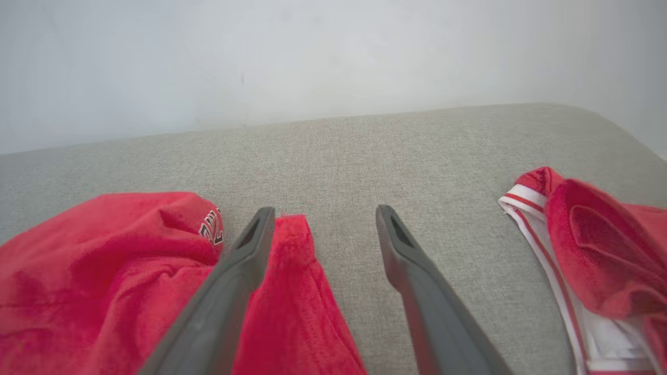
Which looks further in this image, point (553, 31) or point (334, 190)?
point (553, 31)

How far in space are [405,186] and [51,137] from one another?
717 millimetres

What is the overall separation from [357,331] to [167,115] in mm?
530

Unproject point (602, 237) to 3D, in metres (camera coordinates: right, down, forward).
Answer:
(0.154, 0.017, 0.140)

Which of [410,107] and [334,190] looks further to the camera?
[410,107]

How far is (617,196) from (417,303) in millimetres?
255

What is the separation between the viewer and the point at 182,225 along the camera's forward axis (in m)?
0.146

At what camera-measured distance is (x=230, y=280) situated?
73 mm

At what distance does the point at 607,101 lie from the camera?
47.7 centimetres

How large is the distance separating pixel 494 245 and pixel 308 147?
0.642 ft

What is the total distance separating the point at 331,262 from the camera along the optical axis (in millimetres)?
179

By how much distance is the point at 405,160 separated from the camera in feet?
0.806

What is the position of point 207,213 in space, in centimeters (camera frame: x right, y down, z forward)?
(-8.4, 0.4, 16.8)

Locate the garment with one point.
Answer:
[104, 270]

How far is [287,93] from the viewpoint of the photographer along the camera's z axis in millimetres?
457

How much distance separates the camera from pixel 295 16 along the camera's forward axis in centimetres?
37.3

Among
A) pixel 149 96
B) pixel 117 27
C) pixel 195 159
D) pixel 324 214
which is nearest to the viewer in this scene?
pixel 324 214

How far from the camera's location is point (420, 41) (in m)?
0.401
